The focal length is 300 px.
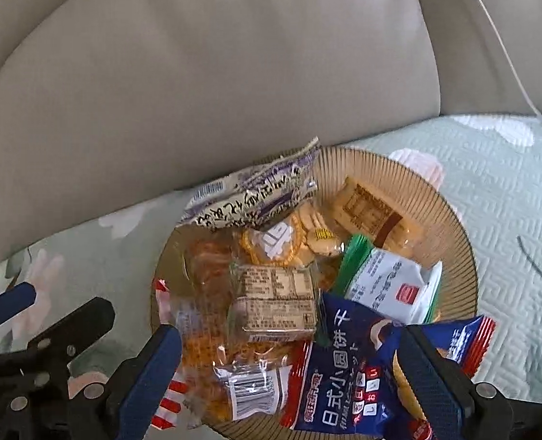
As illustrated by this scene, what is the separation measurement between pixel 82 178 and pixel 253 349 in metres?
0.423

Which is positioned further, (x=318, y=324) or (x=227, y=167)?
(x=227, y=167)

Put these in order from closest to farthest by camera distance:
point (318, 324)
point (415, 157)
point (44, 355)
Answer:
point (44, 355), point (318, 324), point (415, 157)

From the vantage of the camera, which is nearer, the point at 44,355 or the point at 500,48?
the point at 44,355

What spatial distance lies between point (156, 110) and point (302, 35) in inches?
9.15

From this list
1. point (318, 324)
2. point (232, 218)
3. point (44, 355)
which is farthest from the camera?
point (232, 218)

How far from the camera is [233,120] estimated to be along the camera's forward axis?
423mm

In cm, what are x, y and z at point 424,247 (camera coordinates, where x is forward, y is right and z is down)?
(25.7, 14.6, 2.5)

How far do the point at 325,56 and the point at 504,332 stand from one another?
0.414m

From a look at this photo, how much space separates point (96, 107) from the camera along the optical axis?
36.4 centimetres

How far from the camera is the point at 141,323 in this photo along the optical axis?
12.60 inches

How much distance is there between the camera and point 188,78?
37.3 centimetres

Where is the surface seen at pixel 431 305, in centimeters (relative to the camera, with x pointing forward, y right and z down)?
(20.2, 12.5, 6.6)

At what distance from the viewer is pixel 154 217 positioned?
446 mm

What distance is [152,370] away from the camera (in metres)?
0.081

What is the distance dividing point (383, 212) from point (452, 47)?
13.33 inches

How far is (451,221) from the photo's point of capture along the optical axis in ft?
0.819

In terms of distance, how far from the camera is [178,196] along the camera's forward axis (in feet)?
1.516

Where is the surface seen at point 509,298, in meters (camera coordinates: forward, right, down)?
(0.237, 0.256, 0.081)

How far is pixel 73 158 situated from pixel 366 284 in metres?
0.466

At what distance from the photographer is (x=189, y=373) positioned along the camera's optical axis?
0.625 ft

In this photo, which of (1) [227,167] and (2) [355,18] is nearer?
(2) [355,18]

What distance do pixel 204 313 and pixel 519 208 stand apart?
0.401m
